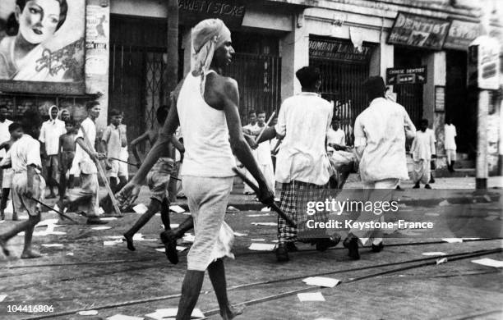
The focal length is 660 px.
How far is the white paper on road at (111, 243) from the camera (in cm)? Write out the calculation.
Edges: (102, 243), (123, 241)
True size ≈ 22.8 cm
Size in pixels = √((123 - 102)² + (243 - 241)²) = 21 px
Depth = focal length × true size / size in pixels = 660 × 22.8 / 21 = 716.6 cm
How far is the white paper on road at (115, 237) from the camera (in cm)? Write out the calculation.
Edges: (107, 237), (123, 237)
True size ≈ 18.7 cm
Size in pixels = 123 - 107 = 16 px
Depth = focal length × true size / size in pixels = 660 × 18.7 / 16 = 771.4 cm
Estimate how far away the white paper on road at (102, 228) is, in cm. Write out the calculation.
Edges: (90, 229), (111, 226)
True size ≈ 27.5 cm
Size in pixels = √((111 - 90)² + (229 - 226)²) = 21 px
Depth = focal length × true size / size in pixels = 660 × 27.5 / 21 = 864.3 cm
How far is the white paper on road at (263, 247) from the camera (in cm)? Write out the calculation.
Edges: (249, 246), (275, 247)
True size ≈ 28.2 cm
Size in pixels = √((275 - 249)² + (247 - 246)²) = 26 px
Depth = focal length × true size / size in pixels = 660 × 28.2 / 26 = 715.8 cm
